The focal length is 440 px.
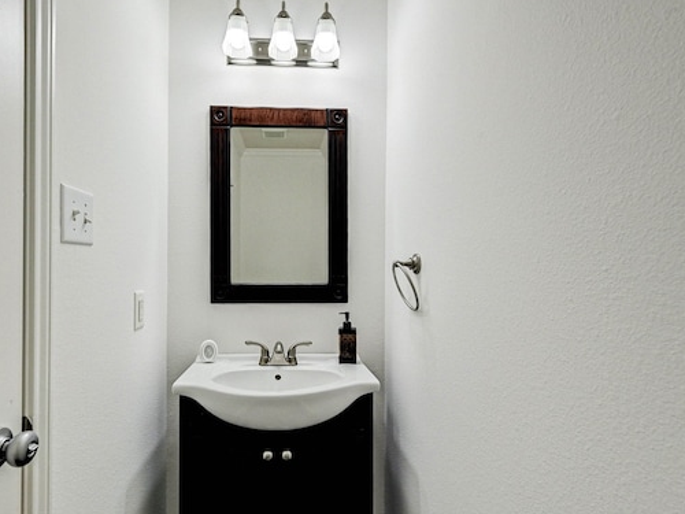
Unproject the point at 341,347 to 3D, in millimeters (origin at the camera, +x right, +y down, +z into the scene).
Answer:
(-5, 339, 1635)

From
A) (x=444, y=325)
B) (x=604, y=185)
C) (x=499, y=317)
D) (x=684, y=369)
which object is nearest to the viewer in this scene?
(x=684, y=369)

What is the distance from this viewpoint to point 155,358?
1.52 meters

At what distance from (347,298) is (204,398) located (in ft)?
2.21

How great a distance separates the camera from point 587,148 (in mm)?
576

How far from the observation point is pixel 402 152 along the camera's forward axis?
1.51 meters

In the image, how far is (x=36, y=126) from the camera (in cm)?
73

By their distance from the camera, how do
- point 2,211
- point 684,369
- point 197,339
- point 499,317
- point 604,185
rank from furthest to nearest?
point 197,339, point 499,317, point 2,211, point 604,185, point 684,369

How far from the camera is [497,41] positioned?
0.81m

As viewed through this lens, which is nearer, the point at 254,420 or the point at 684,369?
the point at 684,369

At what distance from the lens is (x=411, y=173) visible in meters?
1.39

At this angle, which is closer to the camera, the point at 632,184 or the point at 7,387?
the point at 632,184

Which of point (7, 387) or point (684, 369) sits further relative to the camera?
point (7, 387)

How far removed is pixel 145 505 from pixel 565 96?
1.62 meters

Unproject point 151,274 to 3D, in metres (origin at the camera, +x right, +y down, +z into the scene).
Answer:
(-0.65, 0.06, 1.46)

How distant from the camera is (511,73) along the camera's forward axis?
76 cm

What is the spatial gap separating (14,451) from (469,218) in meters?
0.91

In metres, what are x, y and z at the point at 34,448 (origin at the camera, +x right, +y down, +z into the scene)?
(-0.48, 0.30, 0.66)

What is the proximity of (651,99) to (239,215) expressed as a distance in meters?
1.43

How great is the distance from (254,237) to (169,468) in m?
0.95

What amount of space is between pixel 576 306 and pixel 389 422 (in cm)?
121

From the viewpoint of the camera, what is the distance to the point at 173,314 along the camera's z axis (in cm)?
167

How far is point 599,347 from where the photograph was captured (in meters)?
0.55
